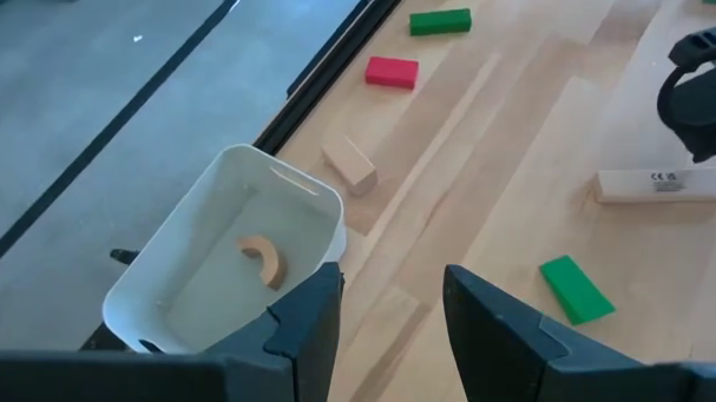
With the red block at (393, 72) as the reference, is the tan wooden block at (346, 158) down or up on screen?
Down.
Should the white bin at (188, 294) be moved right or left so that it lands in the horizontal middle of the photo?
Right.
Would the fingertips end up short of the white bin at (188, 294) if the gripper moved forward exactly 10 cm?
Yes.
Horizontally in the image, is the red block at (393, 72) on the left or the right of the white bin at (188, 294)?
Right.
Horizontally, relative to the tan wooden block at (346, 158), is the white bin at (188, 294) left or right in the picture?
Left.
